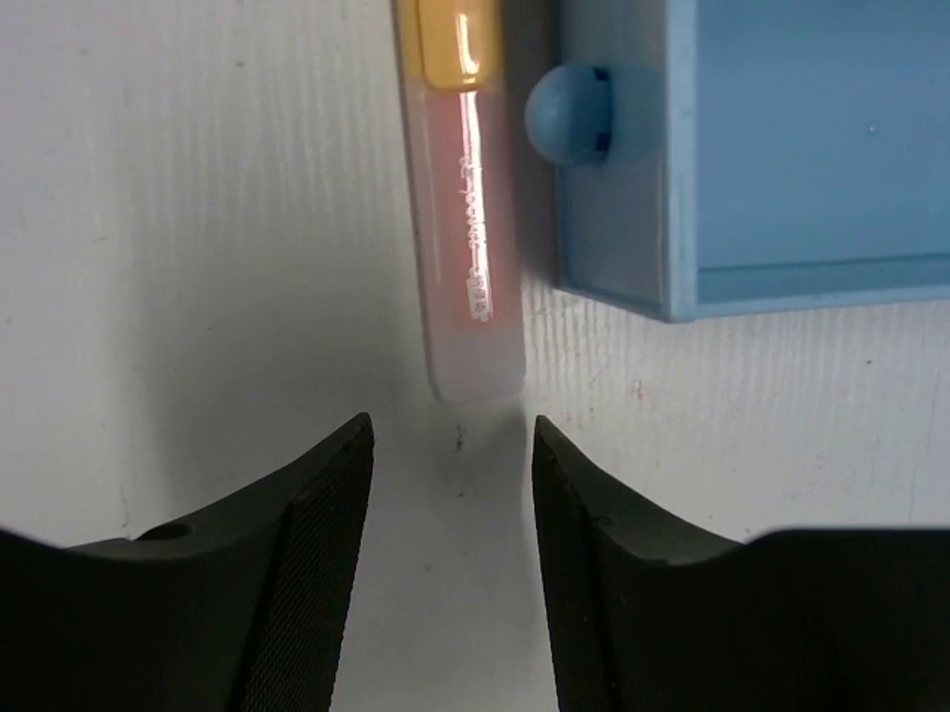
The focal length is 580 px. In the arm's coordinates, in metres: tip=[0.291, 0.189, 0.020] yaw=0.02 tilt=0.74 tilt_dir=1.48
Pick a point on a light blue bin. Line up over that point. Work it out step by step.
Light blue bin: at (750, 152)
Going straight down, the gripper lands at: (449, 421)
Gap right in the image ≈ 0.077 m
Gap up in the image ≈ 0.071 m
Image right, in the arm's axes = (cos(yaw), sin(yaw)) = (cos(0.02), sin(0.02)) = (1.000, 0.020)
Image up, in the arm's axes = (-sin(yaw), cos(yaw)) = (-0.020, 1.000)
Move = gap right × image right + gap up × image up = 0.077 × (1.000, 0.020) + 0.071 × (-0.020, 1.000) = (0.076, 0.073) m
Target = tip + move = (0.291, 0.189) + (0.076, 0.073) = (0.367, 0.262) m
Length of the move = √(0.076² + 0.073²) = 0.105 m
Lined up before the move (within 0.02 m)? 0.105 ≥ 0.02, so no
